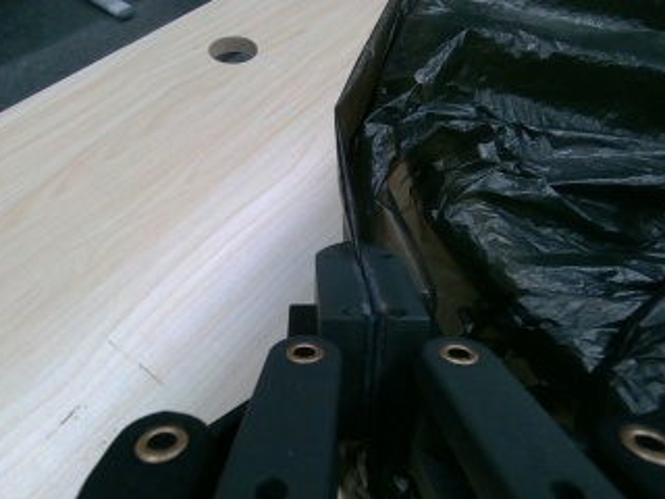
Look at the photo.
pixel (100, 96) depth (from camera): 40 cm.
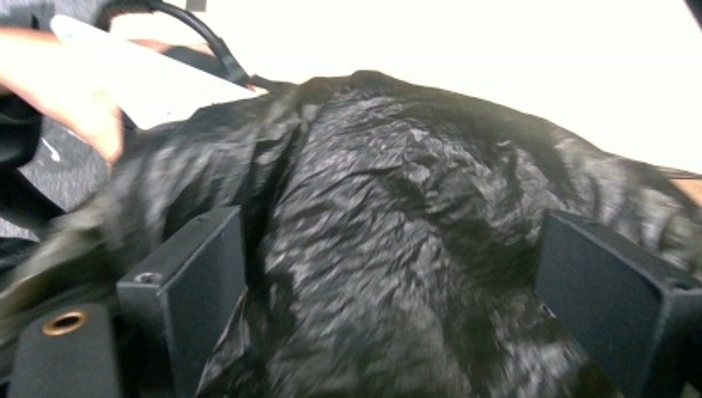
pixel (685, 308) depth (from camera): 6 cm.
